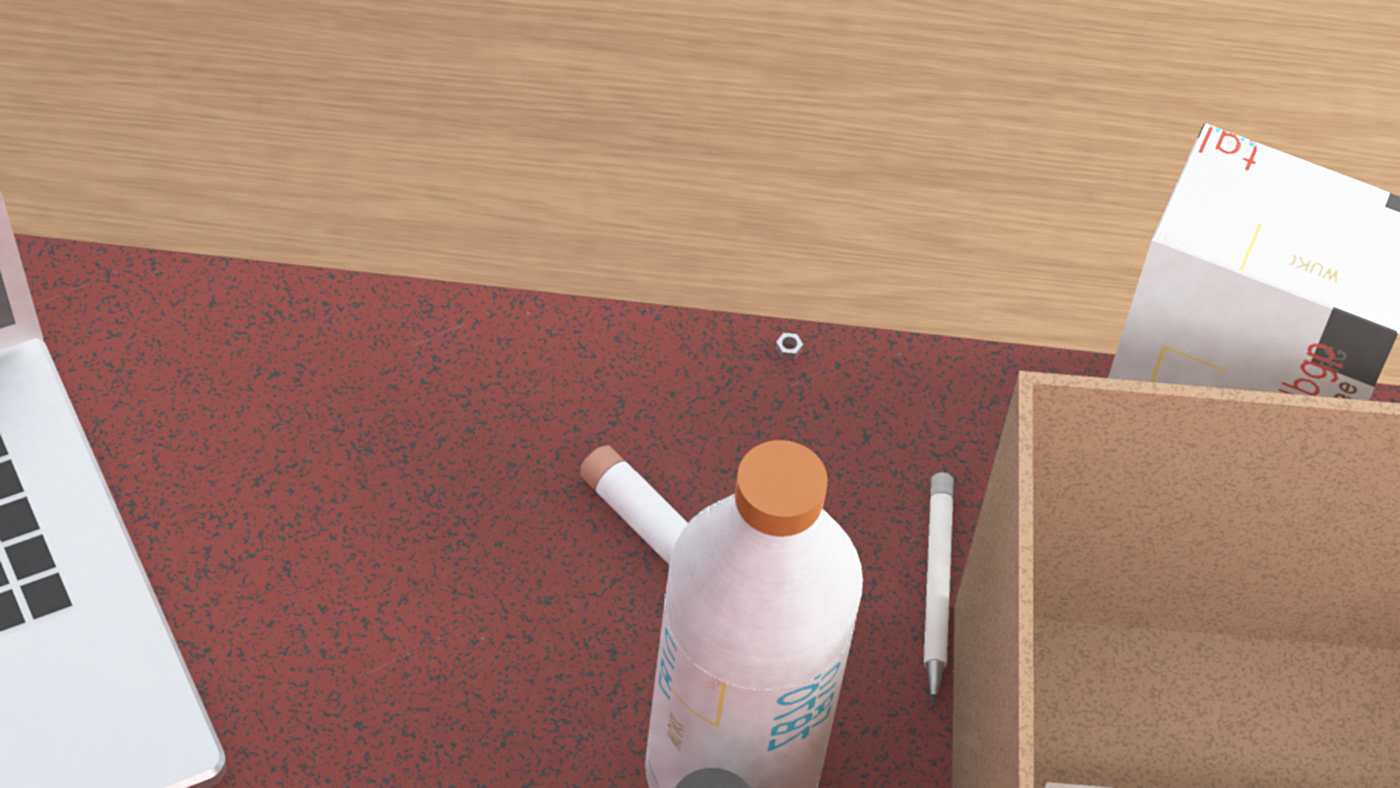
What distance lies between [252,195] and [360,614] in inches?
48.69

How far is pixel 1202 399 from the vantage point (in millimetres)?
1143

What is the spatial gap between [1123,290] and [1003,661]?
137.7cm

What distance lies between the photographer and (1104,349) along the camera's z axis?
7.984 ft

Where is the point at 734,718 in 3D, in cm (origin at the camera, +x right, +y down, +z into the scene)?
(1.2, 11.5, 113.3)

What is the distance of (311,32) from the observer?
2551 millimetres

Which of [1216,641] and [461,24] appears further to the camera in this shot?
[461,24]

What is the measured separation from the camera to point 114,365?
1.32 meters

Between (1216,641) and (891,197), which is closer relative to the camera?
(1216,641)

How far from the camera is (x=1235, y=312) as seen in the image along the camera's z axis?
1.21 metres

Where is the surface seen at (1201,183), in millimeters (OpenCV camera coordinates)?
(191, -80, 1210)

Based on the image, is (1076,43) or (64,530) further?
(1076,43)

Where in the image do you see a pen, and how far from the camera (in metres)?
[938,581], 1.279 metres

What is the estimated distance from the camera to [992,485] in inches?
46.96

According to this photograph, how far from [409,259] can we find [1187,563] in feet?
4.19

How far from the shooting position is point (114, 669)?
1.23 m

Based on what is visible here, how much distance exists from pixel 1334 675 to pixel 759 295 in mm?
1197

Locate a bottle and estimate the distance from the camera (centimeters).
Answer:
[755, 629], 108.9 centimeters

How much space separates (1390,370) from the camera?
2.44 metres
